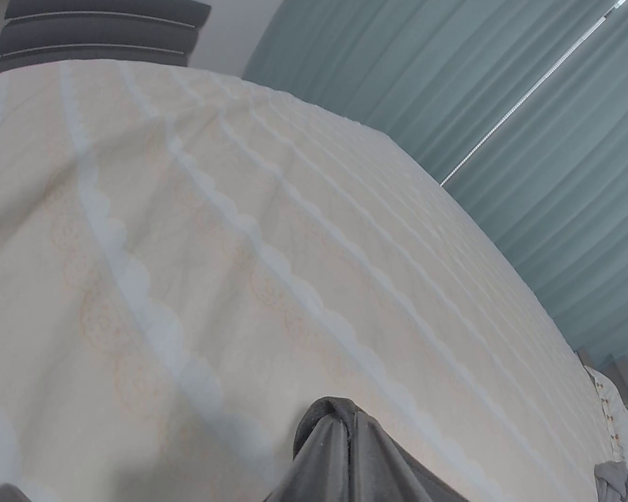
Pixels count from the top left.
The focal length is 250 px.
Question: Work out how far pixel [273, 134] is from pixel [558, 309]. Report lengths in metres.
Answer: 1.574m

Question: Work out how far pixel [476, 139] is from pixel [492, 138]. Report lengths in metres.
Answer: 0.076m

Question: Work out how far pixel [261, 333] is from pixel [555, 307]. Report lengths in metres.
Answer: 1.583m

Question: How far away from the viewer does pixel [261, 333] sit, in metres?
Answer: 0.115m

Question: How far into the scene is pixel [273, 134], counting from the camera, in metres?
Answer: 0.306m

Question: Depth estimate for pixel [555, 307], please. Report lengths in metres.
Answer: 0.938m

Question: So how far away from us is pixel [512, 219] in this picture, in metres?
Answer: 1.011m

